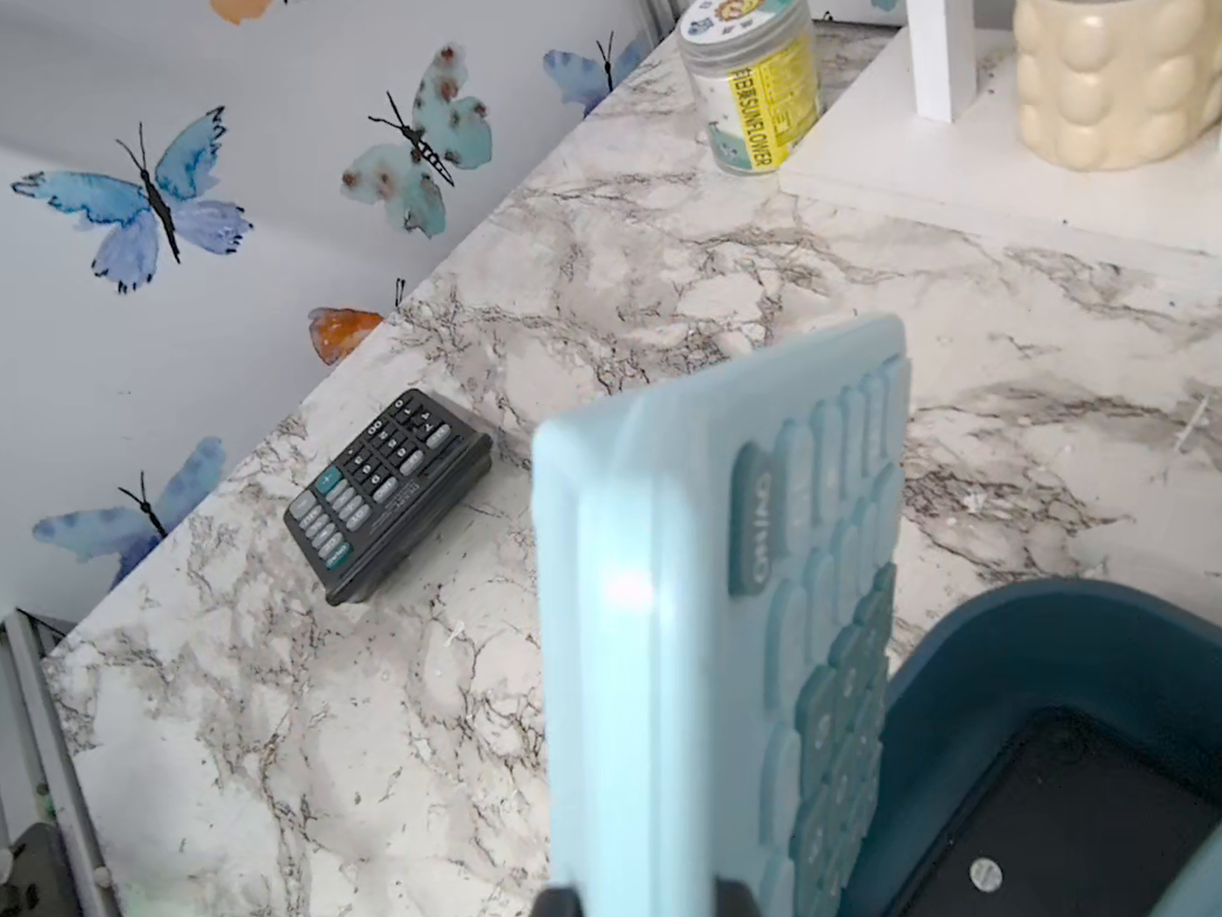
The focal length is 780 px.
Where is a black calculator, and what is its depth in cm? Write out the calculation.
Position in the image: (401, 475)
Edges: (312, 566), (458, 413)
Size in the image = √((458 - 312)² + (566 - 413)²) = 211 px
Actual size ≈ 12.0 cm
Depth = focal length × actual size / size in the image = 780 × 12.0 / 211 = 44.4 cm
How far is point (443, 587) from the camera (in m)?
0.441
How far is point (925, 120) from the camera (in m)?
0.476
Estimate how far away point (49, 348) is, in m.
0.548
